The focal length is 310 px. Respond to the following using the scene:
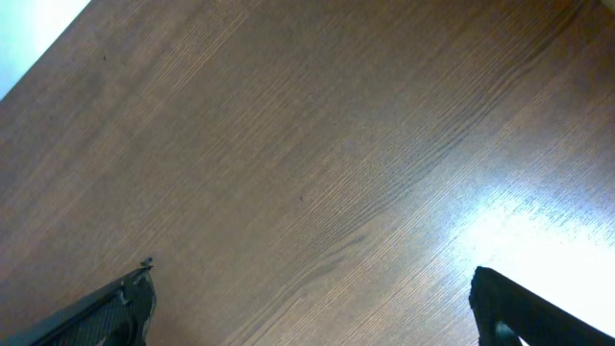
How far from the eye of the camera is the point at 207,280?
1.229ft

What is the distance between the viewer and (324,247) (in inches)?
14.47

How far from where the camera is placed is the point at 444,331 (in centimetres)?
36.7

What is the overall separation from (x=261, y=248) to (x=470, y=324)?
26.3 cm

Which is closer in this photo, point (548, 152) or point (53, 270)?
point (548, 152)

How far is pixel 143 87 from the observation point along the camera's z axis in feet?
1.20

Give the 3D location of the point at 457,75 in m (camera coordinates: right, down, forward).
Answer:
(0.175, -0.110, 0.353)

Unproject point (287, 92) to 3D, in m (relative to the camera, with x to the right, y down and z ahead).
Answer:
(-0.020, -0.092, 0.361)

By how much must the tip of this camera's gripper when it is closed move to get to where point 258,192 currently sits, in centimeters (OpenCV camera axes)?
(-5.4, -1.1, 27.3)

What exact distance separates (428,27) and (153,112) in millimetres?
334

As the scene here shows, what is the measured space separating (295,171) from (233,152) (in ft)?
0.25

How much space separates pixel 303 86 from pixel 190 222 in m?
0.21

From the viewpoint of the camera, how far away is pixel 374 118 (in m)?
0.36

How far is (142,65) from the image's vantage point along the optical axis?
36.6 cm

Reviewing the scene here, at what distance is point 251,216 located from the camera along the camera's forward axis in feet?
1.21

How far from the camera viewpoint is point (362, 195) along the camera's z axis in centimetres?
36.3

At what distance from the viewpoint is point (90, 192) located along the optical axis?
0.38m

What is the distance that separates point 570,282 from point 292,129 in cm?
36.8

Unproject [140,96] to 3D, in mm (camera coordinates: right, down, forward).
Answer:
(-194, -90, 368)

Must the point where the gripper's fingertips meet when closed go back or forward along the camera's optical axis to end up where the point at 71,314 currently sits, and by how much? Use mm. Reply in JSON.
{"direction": "back", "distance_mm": 29}

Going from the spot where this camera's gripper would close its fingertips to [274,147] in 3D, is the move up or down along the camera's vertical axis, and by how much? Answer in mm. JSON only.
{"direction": "up", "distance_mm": 63}

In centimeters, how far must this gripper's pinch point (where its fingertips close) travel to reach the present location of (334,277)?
29.1

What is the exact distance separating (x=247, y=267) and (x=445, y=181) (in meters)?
0.25

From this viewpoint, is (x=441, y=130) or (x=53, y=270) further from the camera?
(x=53, y=270)
